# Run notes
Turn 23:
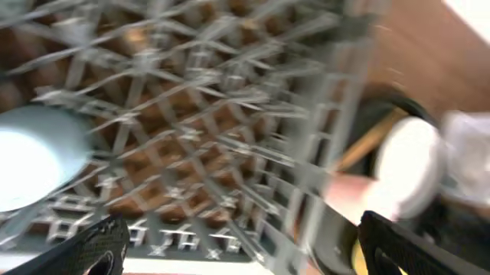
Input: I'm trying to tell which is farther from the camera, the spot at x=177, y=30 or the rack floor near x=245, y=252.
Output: The rack floor near x=245, y=252
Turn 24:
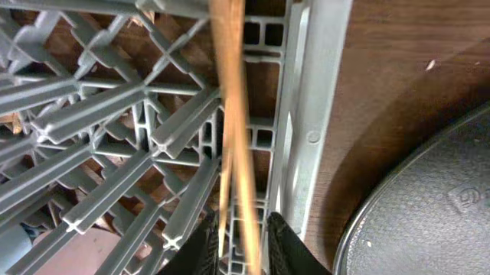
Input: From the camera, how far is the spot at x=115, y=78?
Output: 18.1 cm
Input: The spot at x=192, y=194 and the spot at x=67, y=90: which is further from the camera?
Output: The spot at x=67, y=90
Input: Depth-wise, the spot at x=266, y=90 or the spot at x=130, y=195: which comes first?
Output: The spot at x=266, y=90
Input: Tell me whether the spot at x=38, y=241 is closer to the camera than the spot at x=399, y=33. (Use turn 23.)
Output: Yes
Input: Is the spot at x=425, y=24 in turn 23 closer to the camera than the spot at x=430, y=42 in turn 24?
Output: No
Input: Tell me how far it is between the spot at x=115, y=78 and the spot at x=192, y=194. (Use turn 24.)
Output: 10.6 cm
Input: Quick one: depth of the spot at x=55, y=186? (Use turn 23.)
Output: 17.7 cm
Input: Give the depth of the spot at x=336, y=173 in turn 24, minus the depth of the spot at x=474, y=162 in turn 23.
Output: -29.1 cm
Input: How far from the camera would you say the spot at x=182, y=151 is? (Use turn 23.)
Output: 29.6 cm
